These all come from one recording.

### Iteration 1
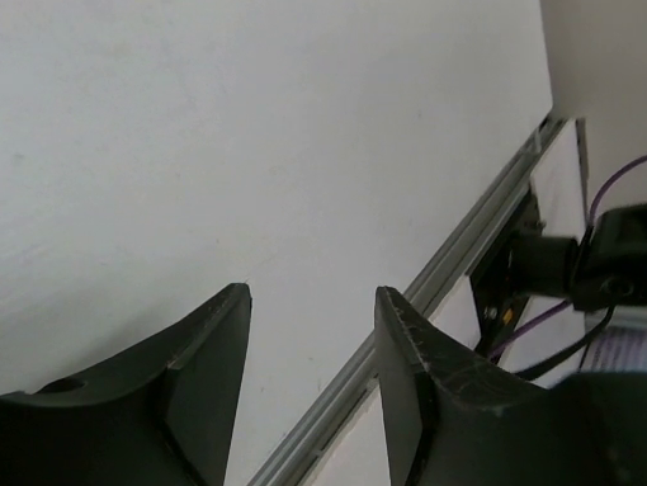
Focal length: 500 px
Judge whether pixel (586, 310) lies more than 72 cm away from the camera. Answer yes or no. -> No.
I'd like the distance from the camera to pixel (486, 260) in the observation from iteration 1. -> 45.5 cm.
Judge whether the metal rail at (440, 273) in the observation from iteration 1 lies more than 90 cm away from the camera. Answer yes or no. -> No.

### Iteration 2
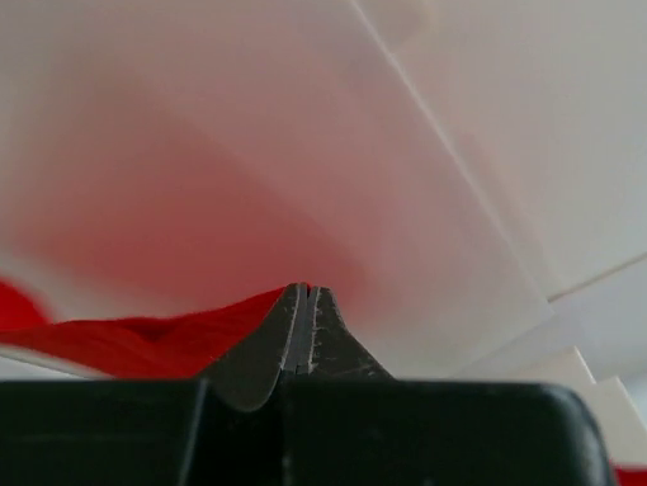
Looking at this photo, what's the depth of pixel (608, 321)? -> 99.4 cm.
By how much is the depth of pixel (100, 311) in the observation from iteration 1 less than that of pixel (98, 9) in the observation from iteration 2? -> 16.3 cm.
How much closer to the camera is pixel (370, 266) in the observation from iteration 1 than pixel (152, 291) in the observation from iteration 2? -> 26.2 cm.

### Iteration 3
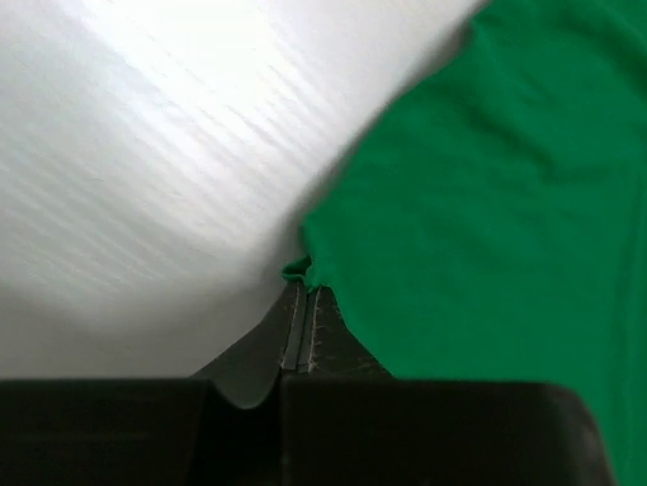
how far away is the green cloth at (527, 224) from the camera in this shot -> 22.2 cm.
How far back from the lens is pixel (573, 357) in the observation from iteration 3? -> 26.0 cm.
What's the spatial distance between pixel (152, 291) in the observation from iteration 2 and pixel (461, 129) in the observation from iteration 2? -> 39.6 cm.
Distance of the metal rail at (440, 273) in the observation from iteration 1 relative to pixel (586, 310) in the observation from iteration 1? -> 13.7 cm.
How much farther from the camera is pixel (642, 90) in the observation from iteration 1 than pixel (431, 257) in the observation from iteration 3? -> 41.3 cm.
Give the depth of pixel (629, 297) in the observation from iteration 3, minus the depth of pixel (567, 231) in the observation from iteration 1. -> -41.2 cm.
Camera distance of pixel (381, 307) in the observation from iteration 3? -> 19.9 cm.
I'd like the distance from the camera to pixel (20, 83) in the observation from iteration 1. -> 16.6 cm.
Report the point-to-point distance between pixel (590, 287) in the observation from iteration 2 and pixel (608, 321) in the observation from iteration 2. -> 19.0 cm.
